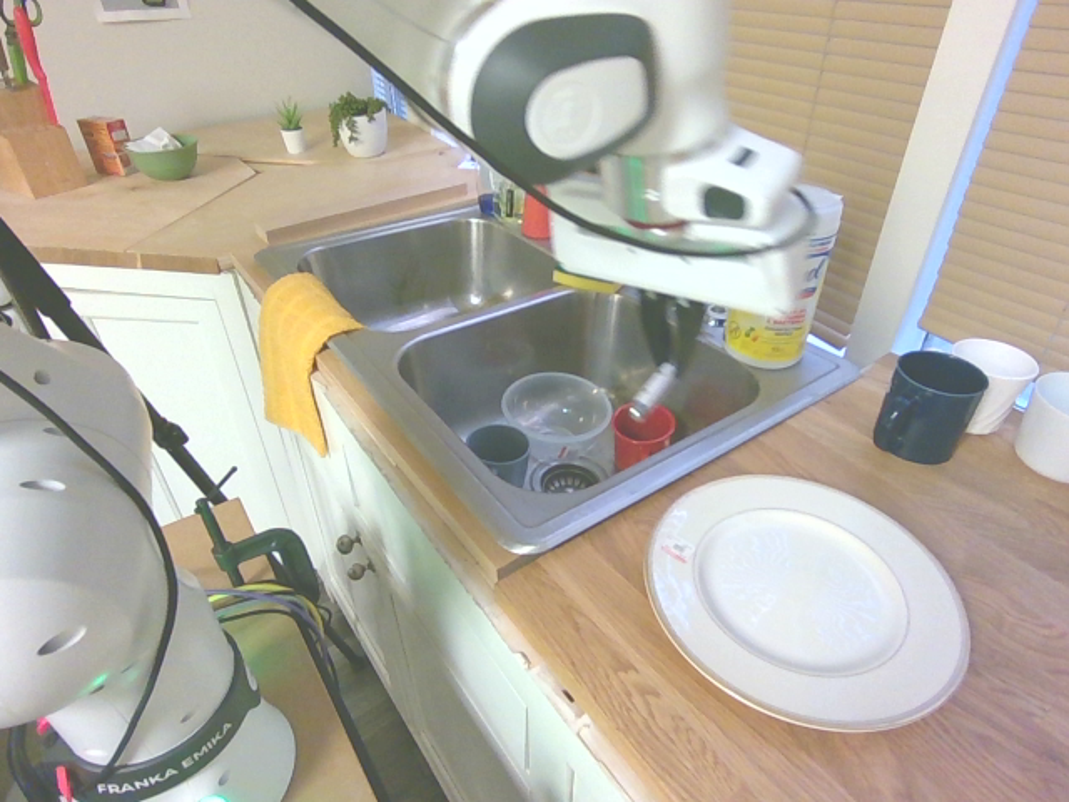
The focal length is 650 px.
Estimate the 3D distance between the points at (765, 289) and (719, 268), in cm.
3.6
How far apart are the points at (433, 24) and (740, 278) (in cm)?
25.4
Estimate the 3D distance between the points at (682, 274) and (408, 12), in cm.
24.9
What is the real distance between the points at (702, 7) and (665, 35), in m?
0.024
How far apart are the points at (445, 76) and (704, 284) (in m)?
0.229
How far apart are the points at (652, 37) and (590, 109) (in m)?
0.048
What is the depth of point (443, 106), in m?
0.377
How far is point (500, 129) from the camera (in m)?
0.338
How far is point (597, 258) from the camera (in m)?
0.524
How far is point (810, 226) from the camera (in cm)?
43.5
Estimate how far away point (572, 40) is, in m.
0.320
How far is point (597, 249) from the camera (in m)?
0.518
